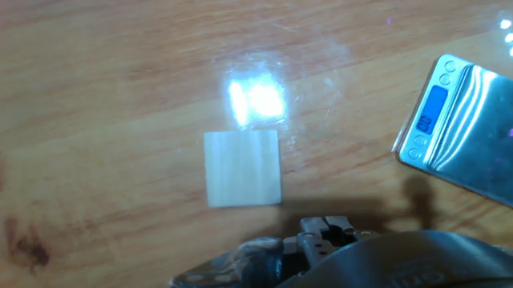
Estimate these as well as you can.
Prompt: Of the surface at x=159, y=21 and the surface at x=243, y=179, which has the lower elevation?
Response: surface at x=159, y=21

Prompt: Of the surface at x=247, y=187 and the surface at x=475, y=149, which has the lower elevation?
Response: surface at x=475, y=149

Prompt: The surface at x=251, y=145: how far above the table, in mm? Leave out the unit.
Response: 57

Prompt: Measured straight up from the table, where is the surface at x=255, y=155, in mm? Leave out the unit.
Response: 56

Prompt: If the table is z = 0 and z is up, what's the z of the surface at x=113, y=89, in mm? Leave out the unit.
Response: 0

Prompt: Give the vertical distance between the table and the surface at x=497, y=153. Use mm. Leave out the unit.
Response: 16

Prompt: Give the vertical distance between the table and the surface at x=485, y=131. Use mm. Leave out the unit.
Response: 15

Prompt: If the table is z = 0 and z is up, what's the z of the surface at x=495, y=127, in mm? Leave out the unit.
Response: 15

